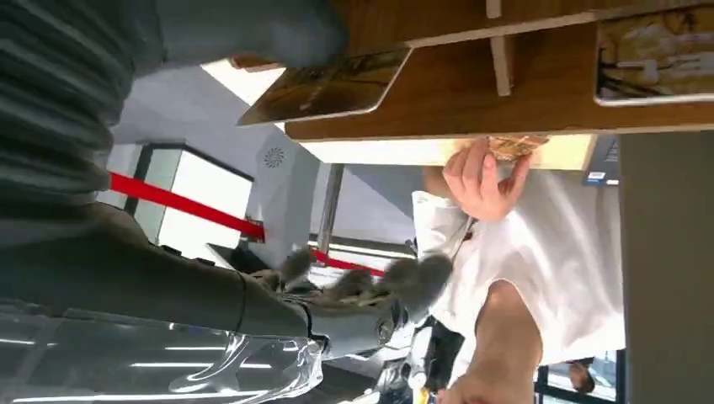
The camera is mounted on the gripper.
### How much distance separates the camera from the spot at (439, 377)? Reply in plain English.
6.0 feet or so.

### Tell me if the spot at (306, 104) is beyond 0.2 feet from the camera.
Yes

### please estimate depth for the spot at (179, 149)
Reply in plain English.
Estimated at 10.5 feet.

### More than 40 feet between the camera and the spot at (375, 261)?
No

